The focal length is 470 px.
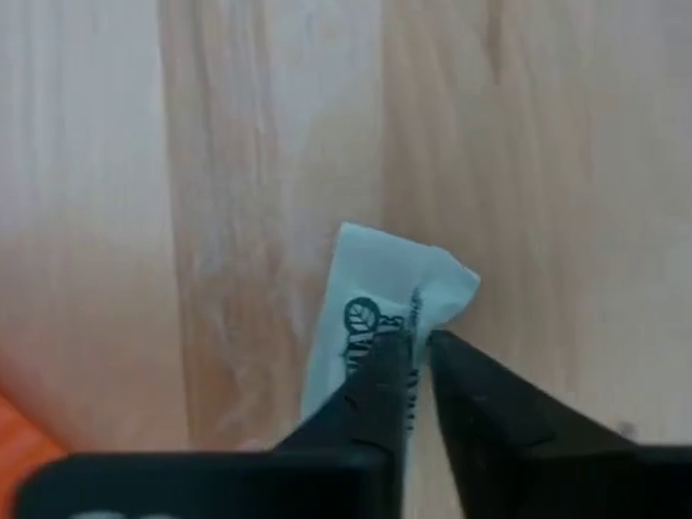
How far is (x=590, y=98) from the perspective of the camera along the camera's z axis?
9.8 centimetres

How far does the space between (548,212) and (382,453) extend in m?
0.071

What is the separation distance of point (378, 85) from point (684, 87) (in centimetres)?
6.8

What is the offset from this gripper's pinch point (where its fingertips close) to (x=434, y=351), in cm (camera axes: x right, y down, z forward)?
(0.3, -0.1, -1.0)

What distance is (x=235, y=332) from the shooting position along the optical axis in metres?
0.106

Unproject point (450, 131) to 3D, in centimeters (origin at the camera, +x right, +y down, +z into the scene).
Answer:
(2.3, -2.7, 9.9)

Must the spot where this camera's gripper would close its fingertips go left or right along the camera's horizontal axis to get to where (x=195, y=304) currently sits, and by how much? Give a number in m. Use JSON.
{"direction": "left", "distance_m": 0.049}

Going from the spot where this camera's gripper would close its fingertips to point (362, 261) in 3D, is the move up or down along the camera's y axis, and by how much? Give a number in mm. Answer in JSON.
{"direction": "up", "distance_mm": 20}

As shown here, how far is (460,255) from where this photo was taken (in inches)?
4.08

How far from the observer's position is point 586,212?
0.102 m

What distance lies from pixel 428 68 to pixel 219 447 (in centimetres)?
9.7

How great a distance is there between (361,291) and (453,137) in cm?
3.9

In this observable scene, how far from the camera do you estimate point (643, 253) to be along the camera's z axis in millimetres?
104

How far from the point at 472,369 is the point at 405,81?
2.36 inches

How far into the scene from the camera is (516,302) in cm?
10.5

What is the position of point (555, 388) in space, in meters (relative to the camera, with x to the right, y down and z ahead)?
(0.051, 0.031, 0.109)

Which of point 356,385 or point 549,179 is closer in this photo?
point 356,385

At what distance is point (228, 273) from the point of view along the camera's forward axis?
104 millimetres

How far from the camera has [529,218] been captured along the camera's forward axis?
0.336 feet

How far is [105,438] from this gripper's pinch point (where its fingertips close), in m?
0.074

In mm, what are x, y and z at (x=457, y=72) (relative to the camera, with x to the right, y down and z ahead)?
(24, -39, 98)

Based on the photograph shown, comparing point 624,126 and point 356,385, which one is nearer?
point 356,385

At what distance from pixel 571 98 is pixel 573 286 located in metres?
0.042

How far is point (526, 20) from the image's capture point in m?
0.096

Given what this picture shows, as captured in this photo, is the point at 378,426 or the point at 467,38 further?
the point at 467,38
